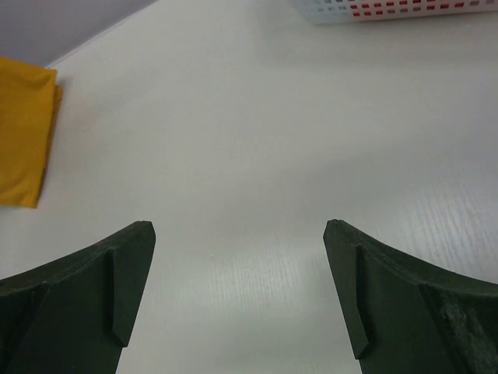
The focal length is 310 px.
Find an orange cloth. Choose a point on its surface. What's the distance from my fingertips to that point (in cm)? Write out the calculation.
Where the fingertips would meet: pixel (238, 229), depth ~ 14.9 cm
Orange cloth: pixel (29, 93), depth ~ 47.0 cm
Forward = object depth - fingertip depth = 47.0 - 14.9 = 32.1 cm
Right of the fingertips ~ -33.9 cm
Down from the fingertips ~ -16.7 cm
Distance = sqrt(forward**2 + right**2 + down**2) = sqrt(32.1**2 + (-33.9)**2 + (-16.7)**2) = 49.6 cm
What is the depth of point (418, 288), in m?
0.069
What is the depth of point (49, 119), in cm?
48.1
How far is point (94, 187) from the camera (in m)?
0.416
